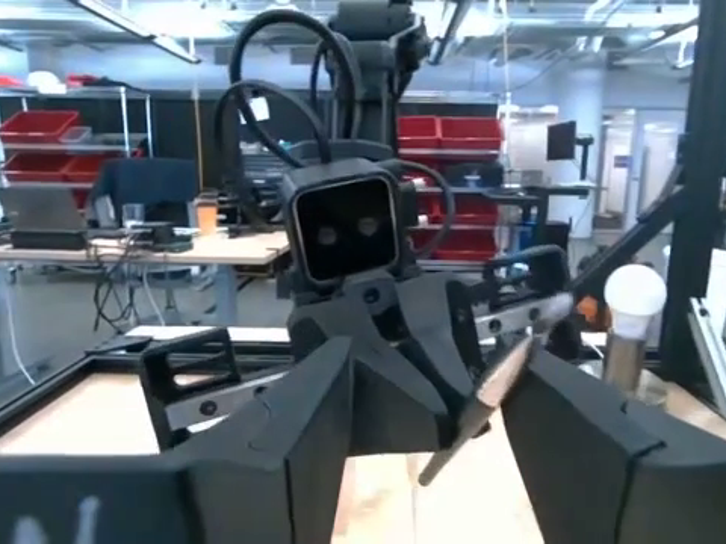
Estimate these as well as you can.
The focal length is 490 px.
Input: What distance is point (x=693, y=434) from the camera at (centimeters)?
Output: approximately 6 centimeters
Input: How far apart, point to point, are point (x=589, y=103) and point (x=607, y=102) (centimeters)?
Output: approximately 17 centimeters
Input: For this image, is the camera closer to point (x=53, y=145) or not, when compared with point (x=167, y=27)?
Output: yes
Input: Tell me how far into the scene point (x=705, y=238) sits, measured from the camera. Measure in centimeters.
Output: approximately 55 centimeters
